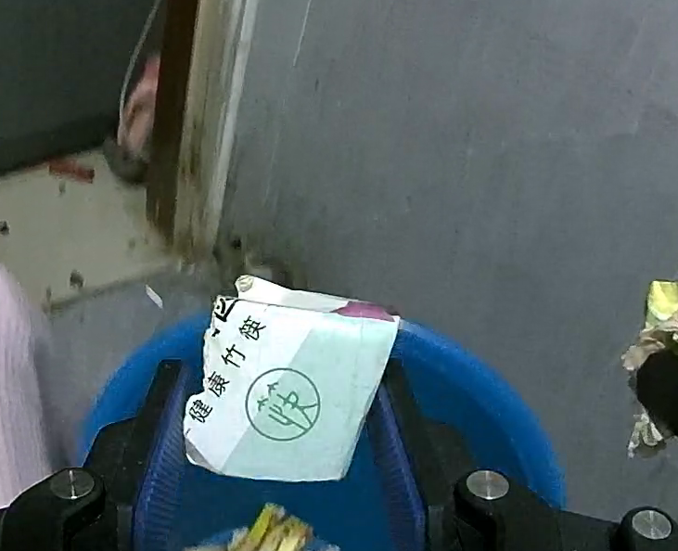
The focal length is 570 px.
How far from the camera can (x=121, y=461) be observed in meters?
0.087

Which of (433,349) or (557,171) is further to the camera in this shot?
(557,171)

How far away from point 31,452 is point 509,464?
26.9cm

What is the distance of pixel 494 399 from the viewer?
347mm

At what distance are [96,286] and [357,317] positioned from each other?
2.809 feet

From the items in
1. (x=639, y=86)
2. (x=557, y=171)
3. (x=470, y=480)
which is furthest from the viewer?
(x=557, y=171)

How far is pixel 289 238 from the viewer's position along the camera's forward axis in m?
0.935

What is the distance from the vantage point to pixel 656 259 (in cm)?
49.9

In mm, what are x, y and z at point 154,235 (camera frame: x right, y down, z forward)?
(-334, -71, 992)

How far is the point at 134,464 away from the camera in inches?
3.41

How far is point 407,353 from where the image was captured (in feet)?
1.213

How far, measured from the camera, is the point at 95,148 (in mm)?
1078

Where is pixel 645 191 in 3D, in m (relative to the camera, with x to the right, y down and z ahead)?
(0.298, -0.074, 0.489)

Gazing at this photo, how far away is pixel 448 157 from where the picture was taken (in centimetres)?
65.5

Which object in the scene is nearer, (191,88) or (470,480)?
(470,480)

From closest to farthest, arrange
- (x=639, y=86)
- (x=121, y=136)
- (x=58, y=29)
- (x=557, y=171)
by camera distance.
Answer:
(x=639, y=86) → (x=557, y=171) → (x=58, y=29) → (x=121, y=136)

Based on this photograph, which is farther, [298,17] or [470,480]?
[298,17]

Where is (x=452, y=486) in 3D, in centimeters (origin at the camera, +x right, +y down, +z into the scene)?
(1.8, 3.3, 8.5)

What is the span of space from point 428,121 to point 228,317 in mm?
594

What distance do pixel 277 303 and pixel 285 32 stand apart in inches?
27.95

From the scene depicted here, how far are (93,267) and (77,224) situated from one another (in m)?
0.112

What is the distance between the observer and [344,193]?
2.655 feet

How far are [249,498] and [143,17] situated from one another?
2.894 ft
